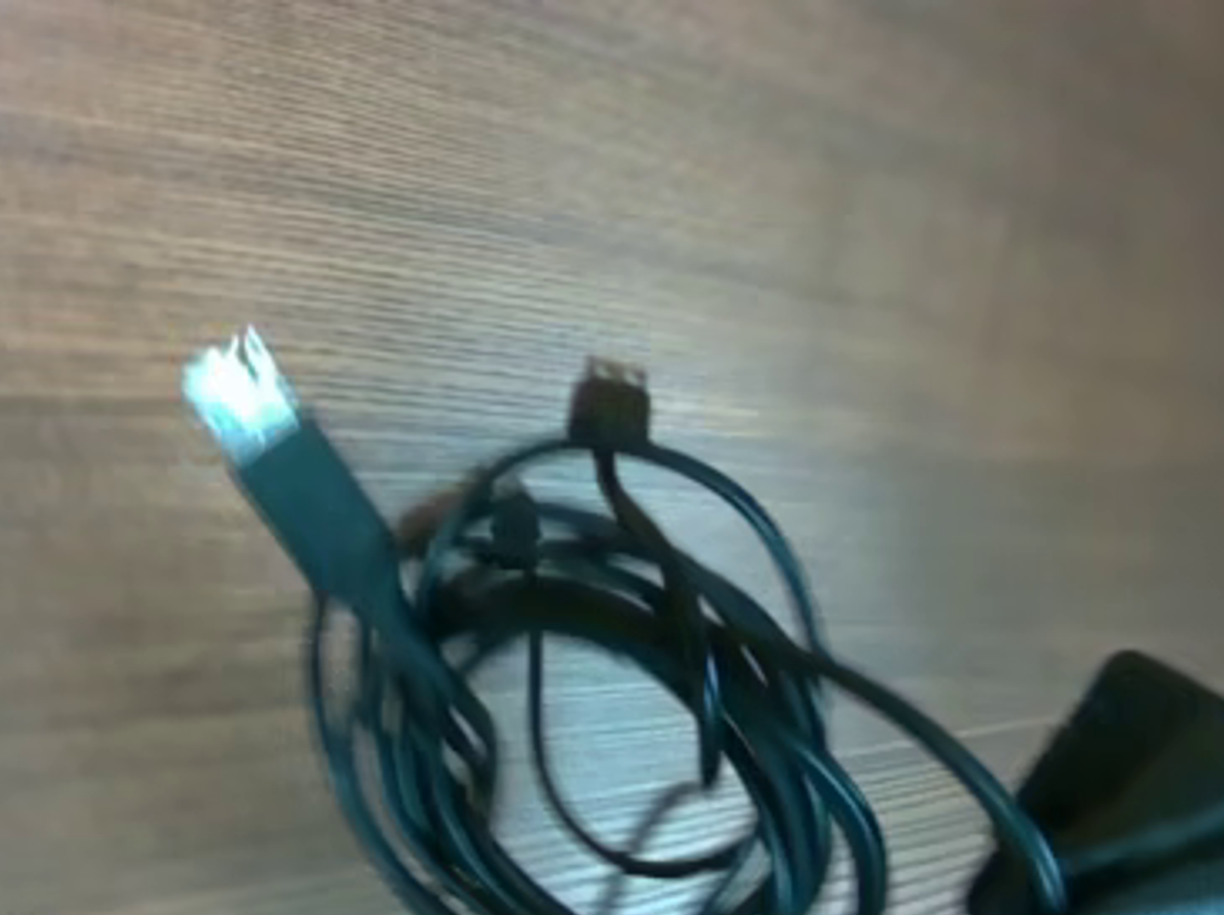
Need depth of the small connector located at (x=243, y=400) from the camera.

27.1 cm.

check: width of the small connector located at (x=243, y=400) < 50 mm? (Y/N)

Y.

